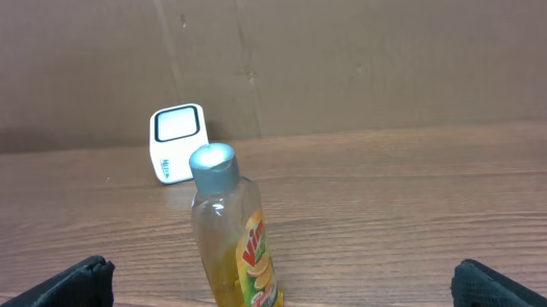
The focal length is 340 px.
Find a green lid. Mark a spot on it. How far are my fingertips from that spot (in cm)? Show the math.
Where the fingertips would meet: at (290, 275), depth ≈ 9.5 cm
Green lid: at (214, 166), depth ≈ 21.6 cm
Ahead = object depth - fingertip depth = 21.6 - 9.5 = 12.1 cm
Right of the fingertips ≈ -4.9 cm
Down from the fingertips ≈ -2.5 cm
Straight-line distance = √(ahead² + right² + down²) = √(12.1² + (-4.9)² + (-2.5)²) = 13.3 cm
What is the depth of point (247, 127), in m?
0.656
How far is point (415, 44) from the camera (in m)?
0.540
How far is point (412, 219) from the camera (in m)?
0.380
